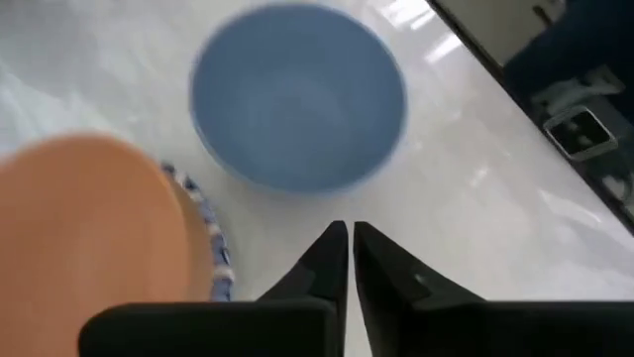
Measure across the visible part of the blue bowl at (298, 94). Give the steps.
Actual span: about 15.7 cm
Edges: (190, 97), (405, 97)
Span in pixels = 405 - 190 = 215 px
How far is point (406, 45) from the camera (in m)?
0.339
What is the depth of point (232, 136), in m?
0.249
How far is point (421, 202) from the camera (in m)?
0.285
